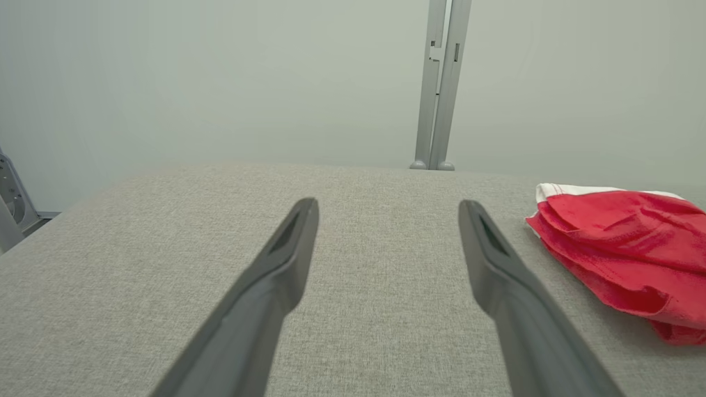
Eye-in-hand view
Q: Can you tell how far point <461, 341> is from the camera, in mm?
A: Close to 229 mm.
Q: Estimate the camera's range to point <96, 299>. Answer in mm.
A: Its depth is about 271 mm.
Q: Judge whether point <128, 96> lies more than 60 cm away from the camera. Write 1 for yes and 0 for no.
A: 1
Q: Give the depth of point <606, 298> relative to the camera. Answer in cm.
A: 22.5 cm or so.
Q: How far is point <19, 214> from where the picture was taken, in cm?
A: Its depth is about 89.9 cm.
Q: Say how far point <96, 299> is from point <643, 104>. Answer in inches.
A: Roughly 38.6 in.
